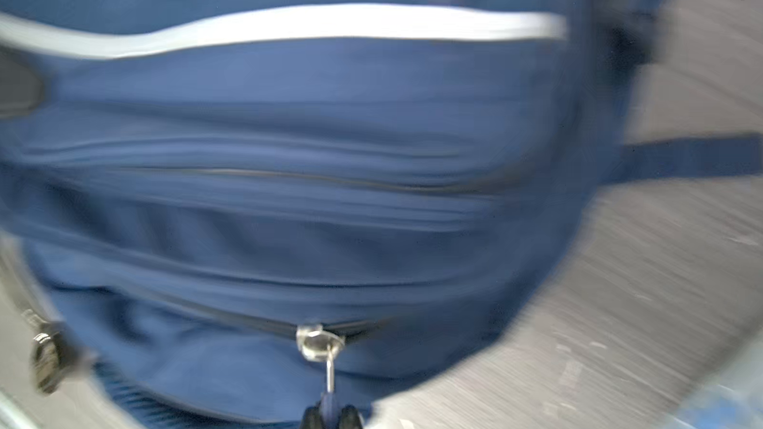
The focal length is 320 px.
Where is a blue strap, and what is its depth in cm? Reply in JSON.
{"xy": [692, 157], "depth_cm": 20.9}
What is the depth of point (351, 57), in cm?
9.9
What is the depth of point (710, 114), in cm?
21.0
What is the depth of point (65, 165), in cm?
11.2
